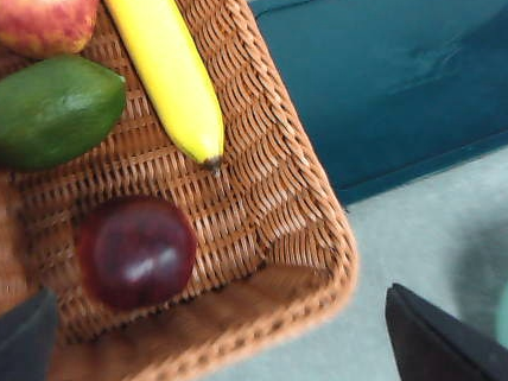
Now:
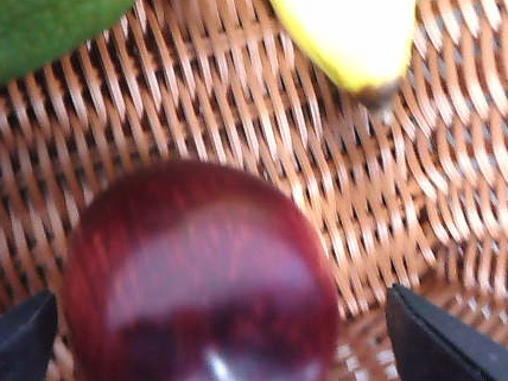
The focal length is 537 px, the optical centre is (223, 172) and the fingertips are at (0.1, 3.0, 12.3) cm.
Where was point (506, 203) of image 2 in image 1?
[283, 216]
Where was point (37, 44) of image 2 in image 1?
[69, 147]
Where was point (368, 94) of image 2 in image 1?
[207, 163]
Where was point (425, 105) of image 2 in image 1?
[246, 178]
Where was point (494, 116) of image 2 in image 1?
[269, 175]
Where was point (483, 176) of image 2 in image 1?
[273, 206]
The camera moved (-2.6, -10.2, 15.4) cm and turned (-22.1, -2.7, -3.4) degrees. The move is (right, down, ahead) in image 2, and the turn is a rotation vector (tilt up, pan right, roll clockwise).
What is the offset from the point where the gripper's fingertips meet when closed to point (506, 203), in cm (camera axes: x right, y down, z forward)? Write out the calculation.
Match in image 1: (283, 216)
Lens distortion: small
With the camera's turn undone = (283, 216) rotated by (22.1, 2.7, 3.4) degrees = (316, 8)
Disparity in y = 8 - 203 = -195 px
Pixels from centre = 8 - 172 = -164 px
Depth = (focal length * move down - pixels from centre * move ahead) / disparity = (537 * (-10.2) - (-164) * 15.4) / (-195) = (-5477.4 - (-2525.6)) / (-195) = -2951.8 / (-195) = 15.1 cm
Right of the camera = (x - centre x) * depth / focal length = (506 - 223) * 15.1 / 537 = 8.0 cm
Down from the camera = (y - centre y) * depth / focal length = (203 - 172) * 15.1 / 537 = 0.9 cm
Offset = (right, down, depth) - fingertips = (8.0, 0.9, 15.1) - (0.1, 3.0, 12.3) = (7.9, -2.1, 2.8) cm
If I closed now, would that point be between the fingertips? no
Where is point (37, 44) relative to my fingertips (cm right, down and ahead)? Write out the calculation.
Match in image 1: (69, 147)
Lens distortion: small
With the camera's turn undone = (69, 147) rotated by (22.1, 2.7, 3.4) degrees = (90, -83)
Disparity in y = -83 - 44 = -127 px
Pixels from centre = -83 - 172 = -255 px
Depth = (focal length * move down - pixels from centre * move ahead) / disparity = (537 * (-10.2) - (-255) * 15.4) / (-127) = (-5477.4 - (-3927)) / (-127) = -1550.4 / (-127) = 12.2 cm
Right of the camera = (x - centre x) * depth / focal length = (37 - 223) * 12.2 / 537 = -4.2 cm
Down from the camera = (y - centre y) * depth / focal length = (44 - 172) * 12.2 / 537 = -2.9 cm
Offset = (right, down, depth) - fingertips = (-4.2, -2.9, 12.2) - (0.1, 3.0, 12.3) = (-4.3, -5.9, -0.1) cm
If I closed now, would that point be between the fingertips? no
